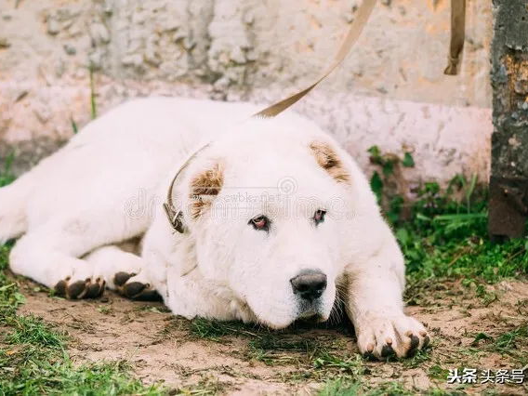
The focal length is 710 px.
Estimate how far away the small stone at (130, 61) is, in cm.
544.1
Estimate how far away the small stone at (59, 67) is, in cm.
557.0
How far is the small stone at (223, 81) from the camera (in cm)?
531.2
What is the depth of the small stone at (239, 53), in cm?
523.8
